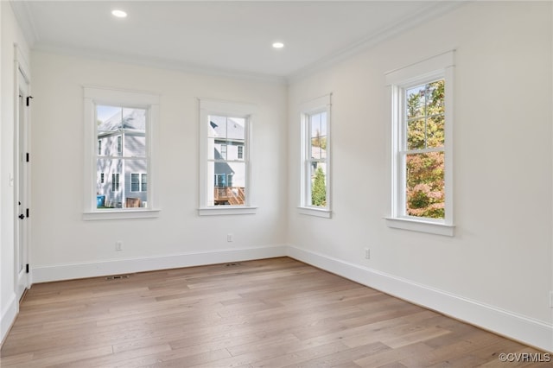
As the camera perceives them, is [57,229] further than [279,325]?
Yes

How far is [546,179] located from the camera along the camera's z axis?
2.74 meters

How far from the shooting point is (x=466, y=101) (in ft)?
10.9

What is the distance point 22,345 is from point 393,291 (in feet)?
11.2

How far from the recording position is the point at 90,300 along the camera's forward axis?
3881 mm

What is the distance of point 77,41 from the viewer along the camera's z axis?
4418 millimetres

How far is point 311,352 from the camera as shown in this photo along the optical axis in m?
2.71

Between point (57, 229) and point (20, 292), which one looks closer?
point (20, 292)

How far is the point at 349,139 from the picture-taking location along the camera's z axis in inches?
187

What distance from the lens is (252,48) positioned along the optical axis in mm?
4691

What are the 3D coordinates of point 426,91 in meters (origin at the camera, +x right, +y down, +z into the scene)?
(1.55, -0.96, 3.85)

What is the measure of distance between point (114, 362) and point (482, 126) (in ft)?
11.2

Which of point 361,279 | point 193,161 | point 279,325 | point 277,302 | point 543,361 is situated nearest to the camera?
point 543,361

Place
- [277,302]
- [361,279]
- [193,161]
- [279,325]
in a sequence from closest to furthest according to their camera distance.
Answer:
[279,325]
[277,302]
[361,279]
[193,161]

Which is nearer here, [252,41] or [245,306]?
[245,306]

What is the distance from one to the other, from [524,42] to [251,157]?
3.85m

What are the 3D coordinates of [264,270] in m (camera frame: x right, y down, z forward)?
(-0.16, 1.21, 5.18)

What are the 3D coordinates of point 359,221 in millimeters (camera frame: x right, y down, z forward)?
(1019, 464, 4598)

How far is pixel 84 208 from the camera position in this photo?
4.75 metres

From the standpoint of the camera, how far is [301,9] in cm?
363

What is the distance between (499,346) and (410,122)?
2.27 m

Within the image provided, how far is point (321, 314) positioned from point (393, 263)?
1115mm

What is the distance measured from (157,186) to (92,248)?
3.76 feet
